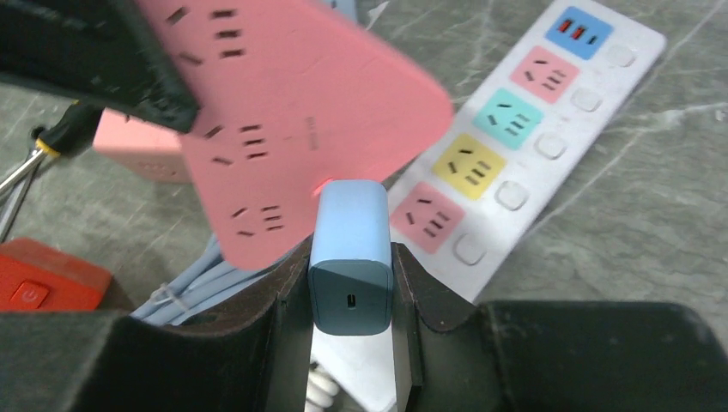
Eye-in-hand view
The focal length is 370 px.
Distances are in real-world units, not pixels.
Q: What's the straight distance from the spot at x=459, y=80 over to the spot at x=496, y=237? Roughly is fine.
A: 13cm.
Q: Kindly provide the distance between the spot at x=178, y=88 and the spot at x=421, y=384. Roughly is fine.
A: 12cm.
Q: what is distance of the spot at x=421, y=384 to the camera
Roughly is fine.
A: 7cm.
